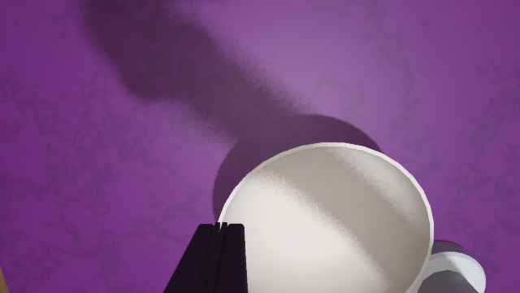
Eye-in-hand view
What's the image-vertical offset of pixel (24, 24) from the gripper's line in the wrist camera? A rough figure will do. up 4 in
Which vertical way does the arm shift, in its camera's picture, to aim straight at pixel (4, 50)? up
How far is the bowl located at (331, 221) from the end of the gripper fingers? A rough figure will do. about 8 in
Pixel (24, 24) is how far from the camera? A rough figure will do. about 10 in
